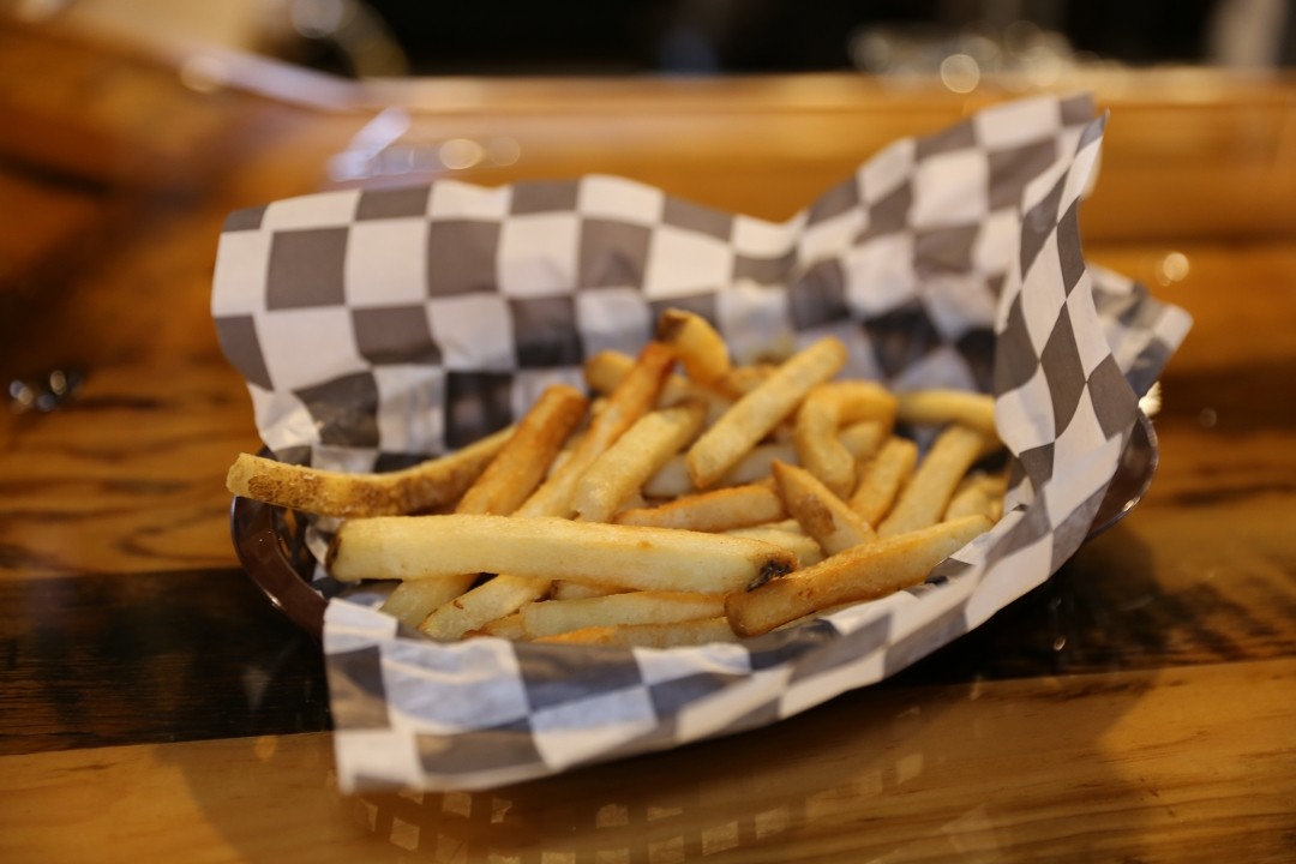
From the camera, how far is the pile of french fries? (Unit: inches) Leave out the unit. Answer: 16.3
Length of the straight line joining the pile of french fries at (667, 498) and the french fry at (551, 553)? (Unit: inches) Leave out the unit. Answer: 2.7
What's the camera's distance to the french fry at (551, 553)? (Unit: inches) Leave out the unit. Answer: 13.9
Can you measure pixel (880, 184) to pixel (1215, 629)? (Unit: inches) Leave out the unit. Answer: 7.0
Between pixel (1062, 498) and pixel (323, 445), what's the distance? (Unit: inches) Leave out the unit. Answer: 7.2
